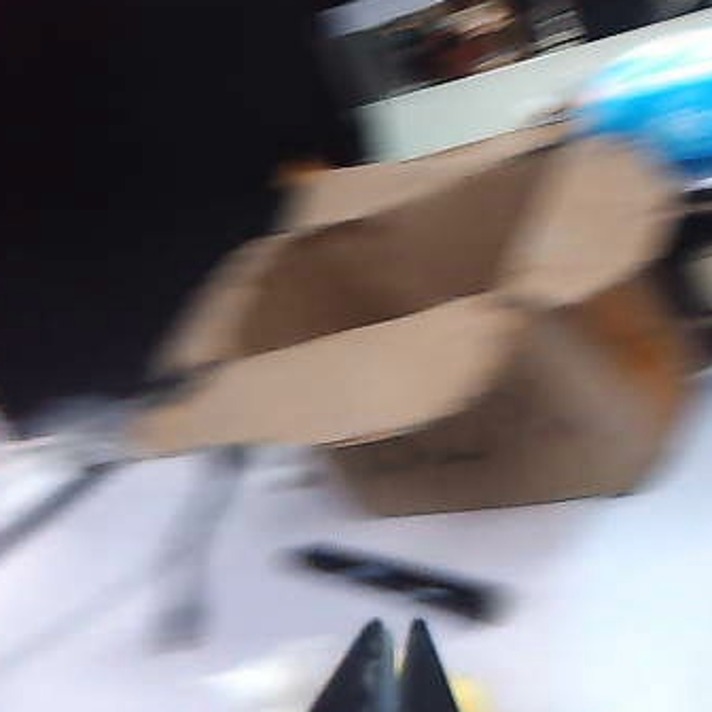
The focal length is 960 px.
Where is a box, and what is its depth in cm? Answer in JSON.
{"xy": [454, 323], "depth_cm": 39.6}
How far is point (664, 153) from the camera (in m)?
0.512
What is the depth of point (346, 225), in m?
0.534
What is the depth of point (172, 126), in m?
0.645
